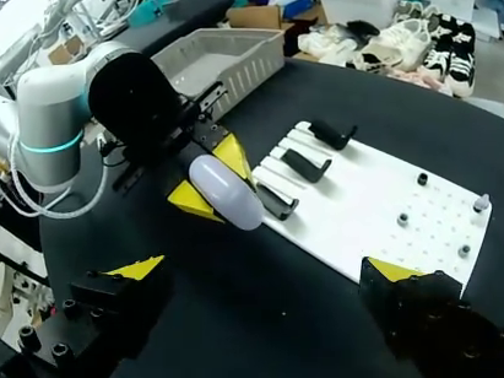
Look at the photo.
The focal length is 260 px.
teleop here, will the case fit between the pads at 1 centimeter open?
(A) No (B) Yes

A

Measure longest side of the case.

6 centimeters

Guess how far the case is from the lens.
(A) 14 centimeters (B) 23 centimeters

A

